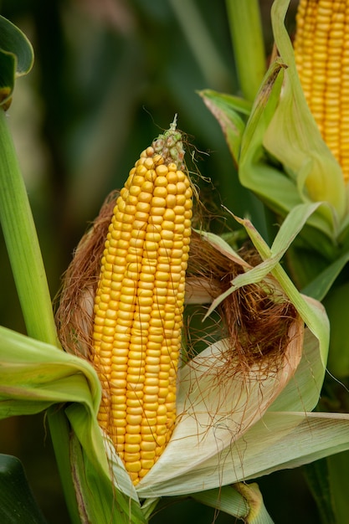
Estimate depth: the corn cob at x=143, y=305. Answer in centimeters. Leave out the unit.

51.4

How far would I have to move to get from the corn cob at x=143, y=305 to pixel x=17, y=394 in a straight line? Answer in centimeters. Leave out the unit.

7.8

So how far is pixel x=197, y=413 from pixel x=283, y=434? Answer in centimeters. Leave out the unit.

4.7

Camera distance of pixel x=84, y=377? Answer in centimeters. Leave out the unit.

50.1

